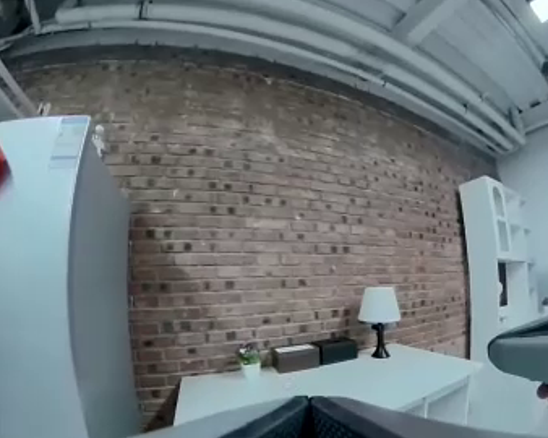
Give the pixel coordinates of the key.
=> There isn't a key in this view.
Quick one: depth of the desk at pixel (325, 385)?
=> Looking through the camera, the desk at pixel (325, 385) is about 30.1 in away.
